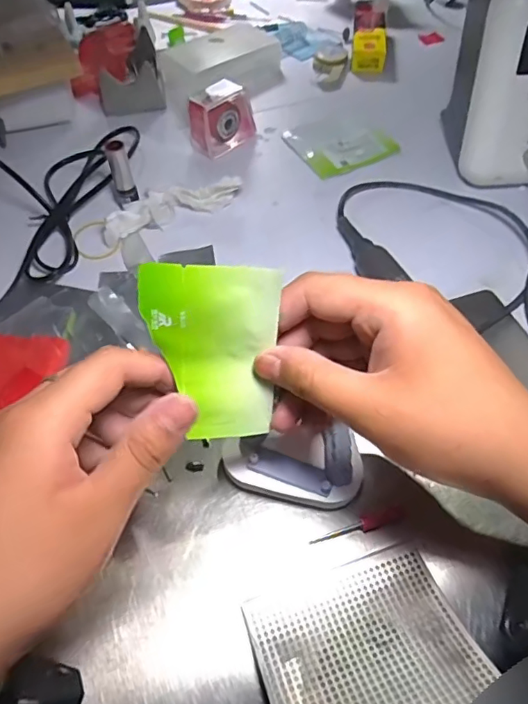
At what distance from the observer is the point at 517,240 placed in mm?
422

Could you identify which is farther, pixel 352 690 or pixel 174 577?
pixel 174 577

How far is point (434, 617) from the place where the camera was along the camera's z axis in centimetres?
26.4

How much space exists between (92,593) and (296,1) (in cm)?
73.8

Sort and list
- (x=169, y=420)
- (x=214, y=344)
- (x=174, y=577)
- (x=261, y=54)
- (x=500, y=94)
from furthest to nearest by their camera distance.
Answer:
(x=261, y=54)
(x=500, y=94)
(x=174, y=577)
(x=214, y=344)
(x=169, y=420)

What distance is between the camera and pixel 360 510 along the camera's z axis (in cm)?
30.9

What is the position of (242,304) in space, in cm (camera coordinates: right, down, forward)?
(-1.0, -2.3, 25.5)

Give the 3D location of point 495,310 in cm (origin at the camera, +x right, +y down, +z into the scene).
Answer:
(17.4, -3.1, 40.4)

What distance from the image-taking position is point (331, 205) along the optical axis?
0.468m

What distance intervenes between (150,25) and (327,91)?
0.238 meters

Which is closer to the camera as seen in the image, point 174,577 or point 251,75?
point 174,577

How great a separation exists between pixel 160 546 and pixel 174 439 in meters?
0.101

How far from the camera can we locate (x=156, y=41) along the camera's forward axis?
0.647m

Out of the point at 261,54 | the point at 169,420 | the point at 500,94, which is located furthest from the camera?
the point at 261,54

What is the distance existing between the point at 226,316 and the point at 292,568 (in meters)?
0.143

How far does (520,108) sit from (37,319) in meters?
0.400

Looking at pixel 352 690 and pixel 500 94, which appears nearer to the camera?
pixel 352 690

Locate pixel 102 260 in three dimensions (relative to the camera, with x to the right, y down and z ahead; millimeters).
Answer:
(-131, -74, 437)

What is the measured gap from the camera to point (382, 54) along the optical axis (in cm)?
58.4

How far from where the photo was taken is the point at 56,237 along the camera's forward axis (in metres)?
0.453

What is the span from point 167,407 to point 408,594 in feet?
0.524

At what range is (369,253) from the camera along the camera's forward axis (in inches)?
16.14

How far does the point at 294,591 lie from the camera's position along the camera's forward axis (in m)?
0.283
